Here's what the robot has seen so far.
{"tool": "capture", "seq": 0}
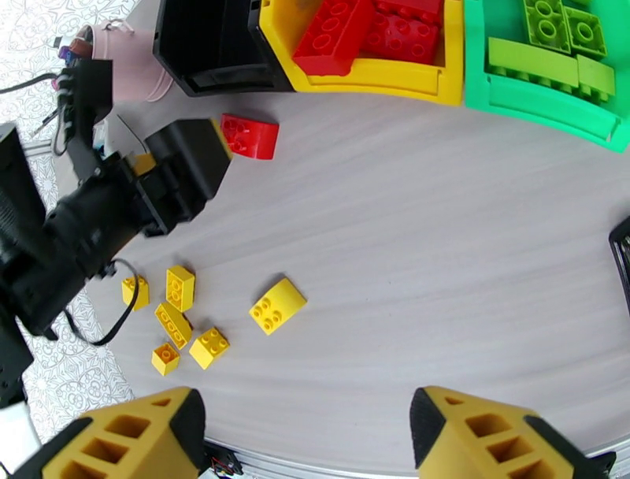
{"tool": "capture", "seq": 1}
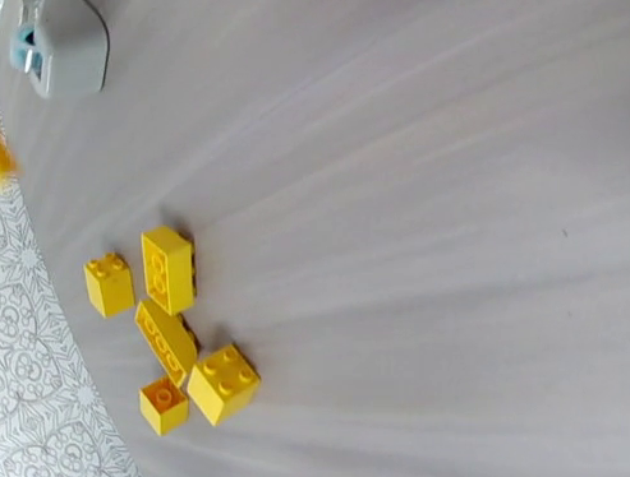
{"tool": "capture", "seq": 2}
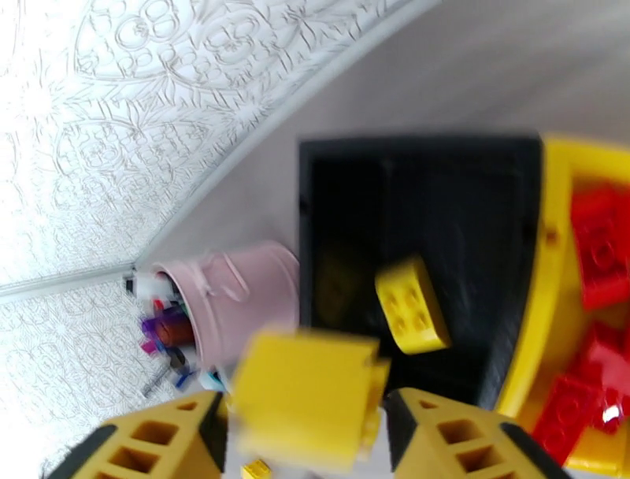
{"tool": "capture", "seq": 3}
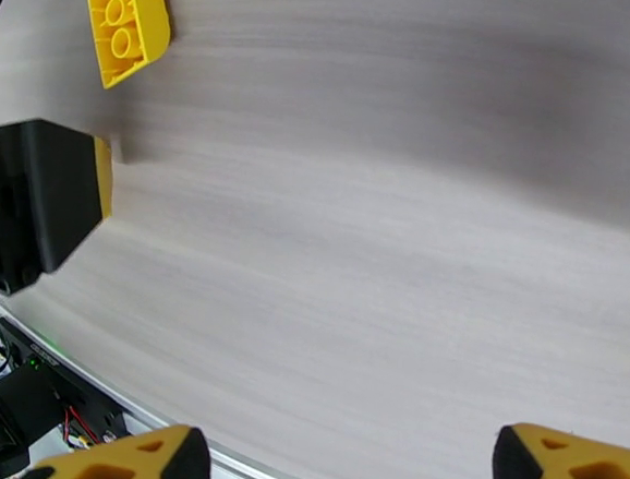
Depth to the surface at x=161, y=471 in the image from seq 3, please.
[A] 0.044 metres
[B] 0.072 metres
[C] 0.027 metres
B
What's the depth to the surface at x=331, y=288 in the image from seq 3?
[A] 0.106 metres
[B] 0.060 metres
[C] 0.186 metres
C
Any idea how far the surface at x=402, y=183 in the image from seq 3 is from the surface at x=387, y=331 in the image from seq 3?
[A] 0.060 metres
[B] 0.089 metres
A
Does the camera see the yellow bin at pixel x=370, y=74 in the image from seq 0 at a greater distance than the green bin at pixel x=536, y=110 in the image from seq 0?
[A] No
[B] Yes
B
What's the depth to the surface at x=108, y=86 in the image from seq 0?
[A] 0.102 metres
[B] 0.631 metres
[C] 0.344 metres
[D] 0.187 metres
D
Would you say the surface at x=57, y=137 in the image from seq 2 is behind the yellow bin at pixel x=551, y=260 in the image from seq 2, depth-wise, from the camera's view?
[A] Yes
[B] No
A
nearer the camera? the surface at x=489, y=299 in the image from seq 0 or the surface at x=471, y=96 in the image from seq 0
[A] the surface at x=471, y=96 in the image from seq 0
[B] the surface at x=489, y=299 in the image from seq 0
A
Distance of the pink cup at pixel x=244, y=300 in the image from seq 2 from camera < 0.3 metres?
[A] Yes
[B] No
A
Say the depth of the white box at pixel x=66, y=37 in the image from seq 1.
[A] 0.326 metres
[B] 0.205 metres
A
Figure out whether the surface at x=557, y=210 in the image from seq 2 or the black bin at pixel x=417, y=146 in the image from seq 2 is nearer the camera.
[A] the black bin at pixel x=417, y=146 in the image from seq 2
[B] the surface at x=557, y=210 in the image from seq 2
B
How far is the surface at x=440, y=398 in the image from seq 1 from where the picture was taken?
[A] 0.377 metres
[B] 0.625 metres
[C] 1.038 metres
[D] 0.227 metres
D
